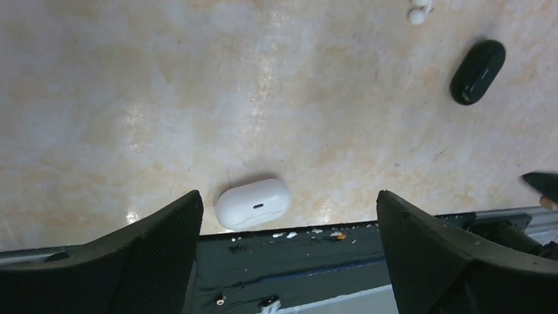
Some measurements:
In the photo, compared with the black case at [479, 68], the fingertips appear lower.
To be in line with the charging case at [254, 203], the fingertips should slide 30 millimetres left.
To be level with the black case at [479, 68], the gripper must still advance 180 millimetres.
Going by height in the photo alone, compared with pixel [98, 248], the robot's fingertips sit higher.
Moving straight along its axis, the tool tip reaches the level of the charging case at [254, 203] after 57 millimetres.
